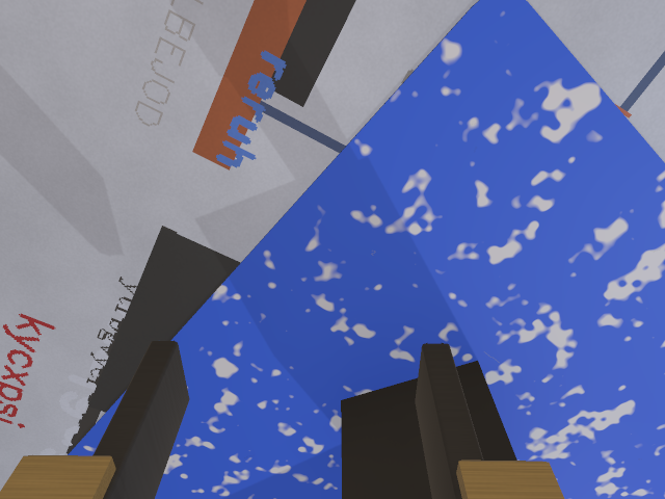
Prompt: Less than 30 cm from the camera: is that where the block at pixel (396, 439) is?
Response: Yes.

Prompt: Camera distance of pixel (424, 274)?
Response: About 14.9 cm.

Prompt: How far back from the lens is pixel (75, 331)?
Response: About 16.1 cm.

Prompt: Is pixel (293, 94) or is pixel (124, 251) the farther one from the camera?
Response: Pixel (124, 251).

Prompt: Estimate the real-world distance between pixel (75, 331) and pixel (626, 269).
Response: About 17.9 cm.

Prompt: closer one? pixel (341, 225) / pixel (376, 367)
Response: Pixel (341, 225).

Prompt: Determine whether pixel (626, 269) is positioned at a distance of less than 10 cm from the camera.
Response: No.

